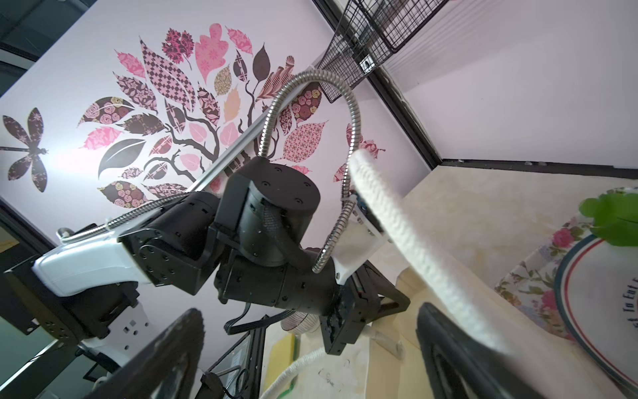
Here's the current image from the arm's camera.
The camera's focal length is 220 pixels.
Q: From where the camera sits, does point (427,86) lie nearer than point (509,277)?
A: nope
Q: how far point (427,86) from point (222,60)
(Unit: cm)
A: 55.9 cm or so.
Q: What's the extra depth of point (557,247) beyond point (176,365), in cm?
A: The gap is 21.5 cm.
